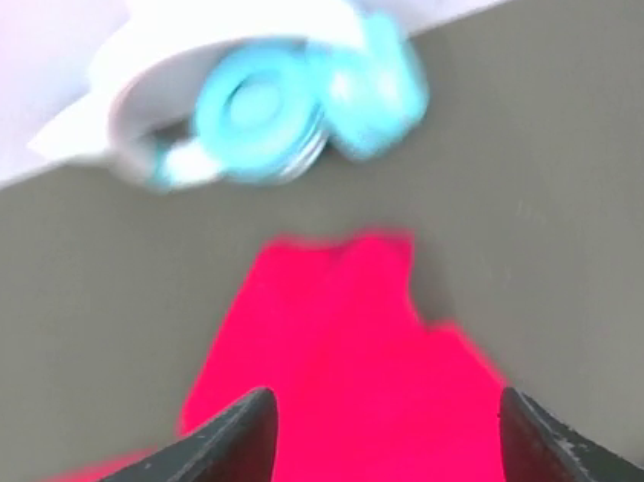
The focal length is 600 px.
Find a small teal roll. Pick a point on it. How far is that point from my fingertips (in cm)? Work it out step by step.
Where the fingertips would meet: at (387, 400), depth ≈ 14.9 cm
Small teal roll: at (257, 123), depth ≈ 35.5 cm
Ahead = object depth - fingertip depth = 35.5 - 14.9 = 20.6 cm
Right of the fingertips ≈ -8.2 cm
Down from the fingertips ≈ -13.6 cm
Distance = √(ahead² + right² + down²) = √(20.6² + (-8.2)² + (-13.6)²) = 26.0 cm
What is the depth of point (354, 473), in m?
0.363
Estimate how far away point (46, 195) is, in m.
0.406
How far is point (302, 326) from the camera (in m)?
0.380
